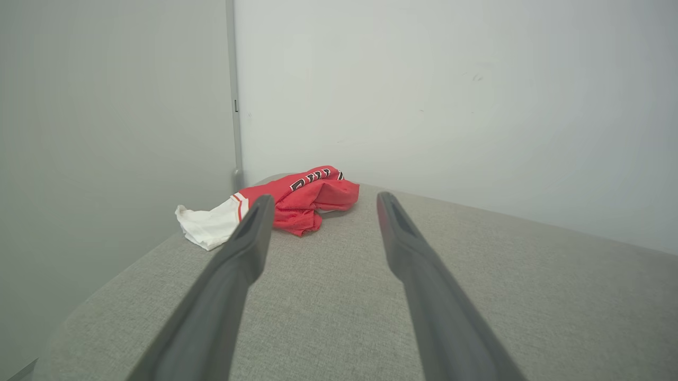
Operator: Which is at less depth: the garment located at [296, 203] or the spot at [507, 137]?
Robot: garment located at [296, 203]
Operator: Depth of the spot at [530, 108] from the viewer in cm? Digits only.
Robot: 59.0
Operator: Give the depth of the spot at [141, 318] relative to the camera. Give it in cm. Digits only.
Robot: 25.5
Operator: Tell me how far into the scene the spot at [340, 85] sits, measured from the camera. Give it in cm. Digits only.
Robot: 70.2
